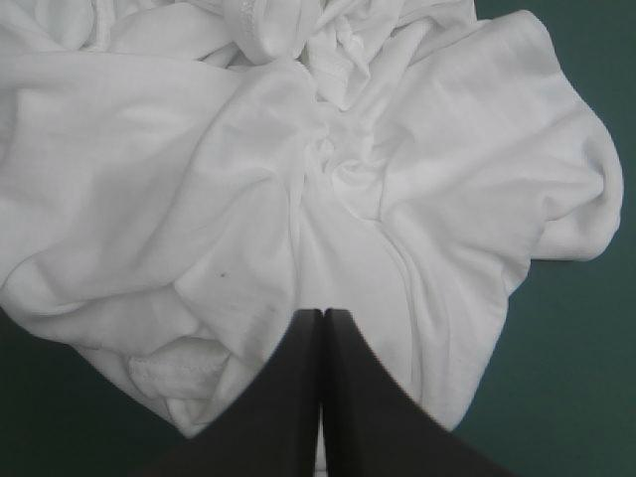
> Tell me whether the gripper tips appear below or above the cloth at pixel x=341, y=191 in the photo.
Below.
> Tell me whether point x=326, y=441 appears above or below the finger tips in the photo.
Below.
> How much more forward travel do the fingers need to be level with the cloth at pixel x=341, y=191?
12.8 cm.
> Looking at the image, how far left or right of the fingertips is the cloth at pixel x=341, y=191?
Right 1.0 cm.
